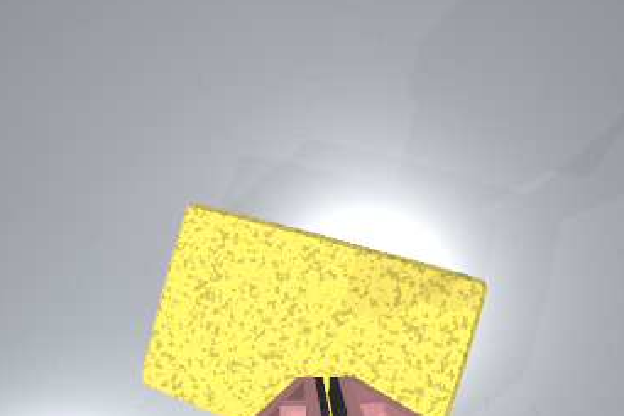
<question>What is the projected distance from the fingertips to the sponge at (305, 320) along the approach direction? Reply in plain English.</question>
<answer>In the pointing direction, the distance still to close between the jaws and the sponge at (305, 320) is 2.7 centimeters.</answer>
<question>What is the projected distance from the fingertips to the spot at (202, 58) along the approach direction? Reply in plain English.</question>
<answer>In the pointing direction, the distance still to close between the jaws and the spot at (202, 58) is 9.3 centimeters.</answer>
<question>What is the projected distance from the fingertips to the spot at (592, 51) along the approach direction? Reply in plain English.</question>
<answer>In the pointing direction, the distance still to close between the jaws and the spot at (592, 51) is 5.5 centimeters.</answer>
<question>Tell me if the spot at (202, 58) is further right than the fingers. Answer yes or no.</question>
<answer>no</answer>
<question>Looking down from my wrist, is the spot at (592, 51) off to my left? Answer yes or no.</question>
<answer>no</answer>
